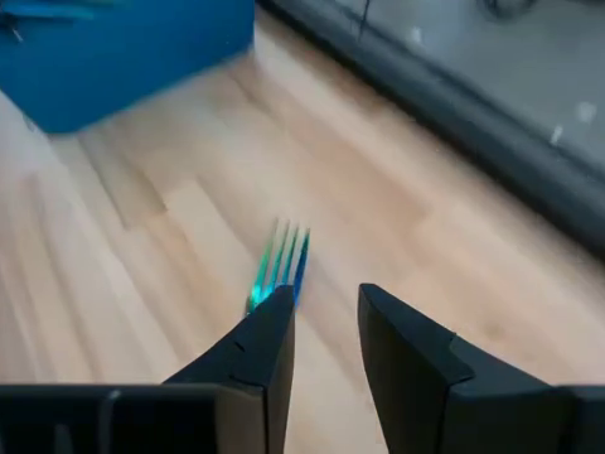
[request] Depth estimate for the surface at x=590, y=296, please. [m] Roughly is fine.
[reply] about 0.20 m
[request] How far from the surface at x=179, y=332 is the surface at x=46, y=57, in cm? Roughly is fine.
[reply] about 17 cm
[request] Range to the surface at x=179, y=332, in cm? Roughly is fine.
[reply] about 19 cm
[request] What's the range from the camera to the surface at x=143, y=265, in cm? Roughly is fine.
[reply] about 21 cm
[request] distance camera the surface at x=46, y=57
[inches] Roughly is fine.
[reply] about 9 in
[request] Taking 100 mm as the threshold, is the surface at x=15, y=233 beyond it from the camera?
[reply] yes
